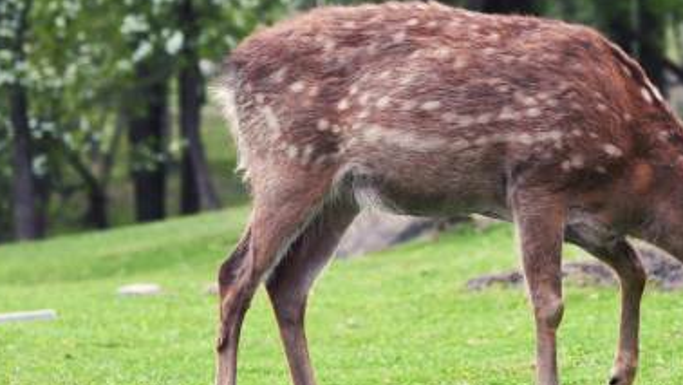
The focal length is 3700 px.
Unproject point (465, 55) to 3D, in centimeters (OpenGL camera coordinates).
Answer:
(71, 79, -2122)

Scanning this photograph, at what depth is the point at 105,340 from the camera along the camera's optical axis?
3412cm

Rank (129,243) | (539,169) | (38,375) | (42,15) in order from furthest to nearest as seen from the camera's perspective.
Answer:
(42,15)
(129,243)
(38,375)
(539,169)

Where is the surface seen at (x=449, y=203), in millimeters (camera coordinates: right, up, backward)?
(615, -62, -21148)

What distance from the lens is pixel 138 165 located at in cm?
7741

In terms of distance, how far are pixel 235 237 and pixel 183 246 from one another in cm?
82

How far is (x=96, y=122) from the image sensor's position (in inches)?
2947

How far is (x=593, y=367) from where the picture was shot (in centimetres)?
2669

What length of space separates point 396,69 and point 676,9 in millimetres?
56448

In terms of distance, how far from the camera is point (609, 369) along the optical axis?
26309 millimetres

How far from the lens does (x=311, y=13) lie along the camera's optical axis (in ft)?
73.8

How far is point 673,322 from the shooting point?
3072cm

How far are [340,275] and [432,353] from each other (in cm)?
1463

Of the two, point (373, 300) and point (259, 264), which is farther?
point (373, 300)

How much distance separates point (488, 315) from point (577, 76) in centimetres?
1376

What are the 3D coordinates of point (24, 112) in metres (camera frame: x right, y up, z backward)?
(-6.05, 1.52, -70.76)

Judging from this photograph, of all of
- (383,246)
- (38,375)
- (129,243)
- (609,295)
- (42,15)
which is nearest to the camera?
(38,375)

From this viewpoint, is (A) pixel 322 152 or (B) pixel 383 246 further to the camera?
(B) pixel 383 246

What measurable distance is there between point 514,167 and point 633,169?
29.8 inches

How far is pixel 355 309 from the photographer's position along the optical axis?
123 ft

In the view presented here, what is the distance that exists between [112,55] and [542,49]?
49883 mm

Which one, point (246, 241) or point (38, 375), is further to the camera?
point (38, 375)

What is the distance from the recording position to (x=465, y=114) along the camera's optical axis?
68.3ft
